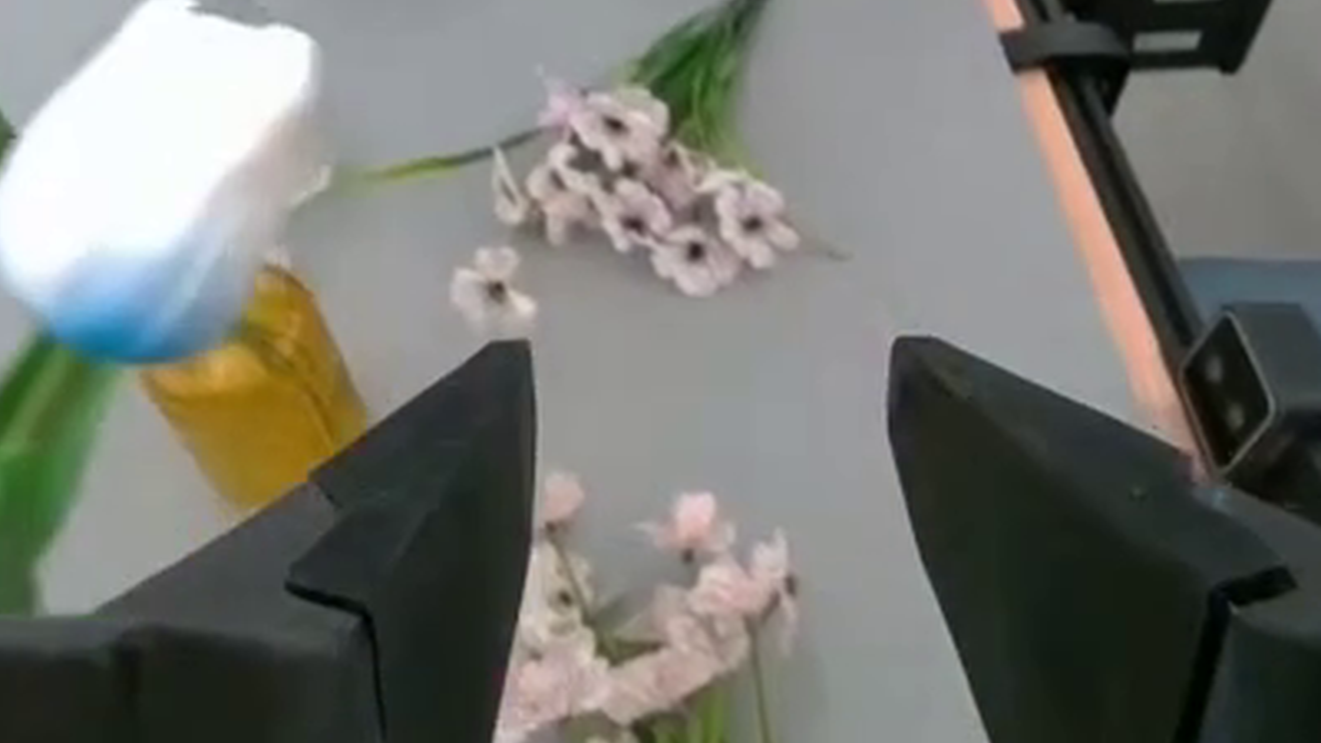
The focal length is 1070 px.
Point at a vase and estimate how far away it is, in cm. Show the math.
Position in the image: (255, 401)
Opposite edges: (188, 450), (332, 334)
Size in the image = sqrt((332 - 188)**2 + (450 - 334)**2) = 185 px
Physical size ~ 6.0 cm
Depth = focal length * physical size / size in the image = 1070 * 6.0 / 185 = 34.7 cm
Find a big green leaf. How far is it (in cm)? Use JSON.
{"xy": [8, 500], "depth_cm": 14.0}
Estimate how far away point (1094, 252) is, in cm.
43.9
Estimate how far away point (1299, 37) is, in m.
1.787
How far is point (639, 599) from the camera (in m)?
0.353
